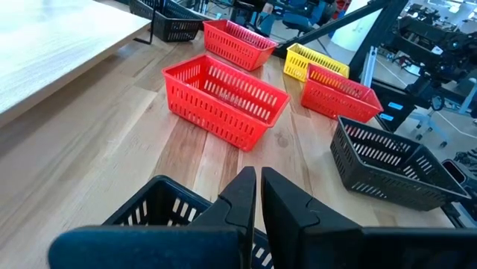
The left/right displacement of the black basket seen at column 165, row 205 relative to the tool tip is 6.6 centimetres left.
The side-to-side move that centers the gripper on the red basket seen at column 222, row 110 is 3.2 centimetres left.
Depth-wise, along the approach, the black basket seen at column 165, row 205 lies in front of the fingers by 5.3 centimetres.
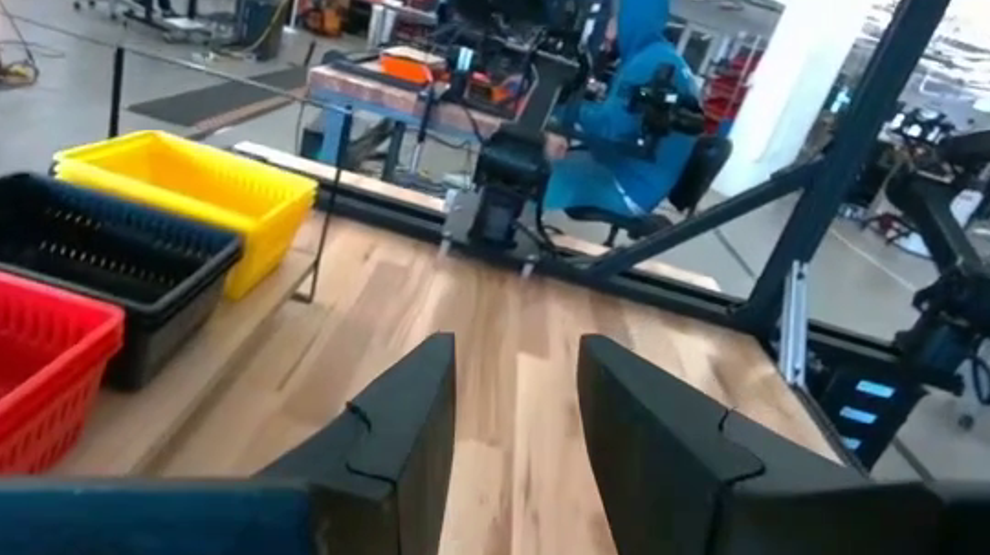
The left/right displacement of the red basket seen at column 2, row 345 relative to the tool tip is 23.3 centimetres left.
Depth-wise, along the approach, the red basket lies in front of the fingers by 15.0 centimetres.
